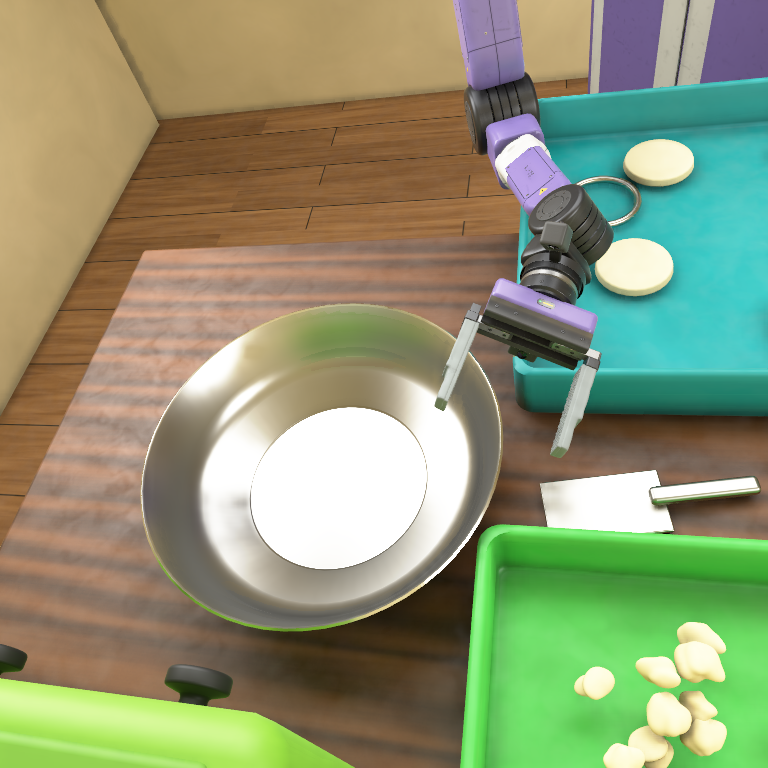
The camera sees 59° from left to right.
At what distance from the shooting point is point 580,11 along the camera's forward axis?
7.992ft

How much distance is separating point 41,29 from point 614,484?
98.94 inches

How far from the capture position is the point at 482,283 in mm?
1055

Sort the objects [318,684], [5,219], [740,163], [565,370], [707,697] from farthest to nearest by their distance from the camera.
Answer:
[5,219], [740,163], [565,370], [318,684], [707,697]

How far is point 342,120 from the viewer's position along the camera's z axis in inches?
109.87

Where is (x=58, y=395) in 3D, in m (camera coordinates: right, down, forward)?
(-1.048, 0.037, 2.196)

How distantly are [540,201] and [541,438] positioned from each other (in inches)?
11.65

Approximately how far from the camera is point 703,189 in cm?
106.0

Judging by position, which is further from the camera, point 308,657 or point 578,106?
point 578,106

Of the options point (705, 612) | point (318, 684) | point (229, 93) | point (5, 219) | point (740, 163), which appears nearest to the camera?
point (705, 612)

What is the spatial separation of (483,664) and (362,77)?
102.82 inches

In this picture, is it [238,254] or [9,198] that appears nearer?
[238,254]

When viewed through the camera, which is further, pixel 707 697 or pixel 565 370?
pixel 565 370

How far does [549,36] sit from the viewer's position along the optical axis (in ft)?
8.28

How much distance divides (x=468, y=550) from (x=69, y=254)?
2209mm

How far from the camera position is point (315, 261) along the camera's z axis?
1.16 metres

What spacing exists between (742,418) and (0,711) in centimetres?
81.3

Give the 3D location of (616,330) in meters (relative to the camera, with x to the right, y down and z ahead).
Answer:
(0.320, -0.074, 0.938)

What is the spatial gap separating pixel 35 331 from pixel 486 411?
79.83 inches

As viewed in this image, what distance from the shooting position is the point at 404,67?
2707 millimetres

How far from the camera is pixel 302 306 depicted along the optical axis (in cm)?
110.4

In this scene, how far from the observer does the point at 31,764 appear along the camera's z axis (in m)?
0.41

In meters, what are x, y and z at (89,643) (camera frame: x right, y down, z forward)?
(-0.361, 0.319, 0.837)
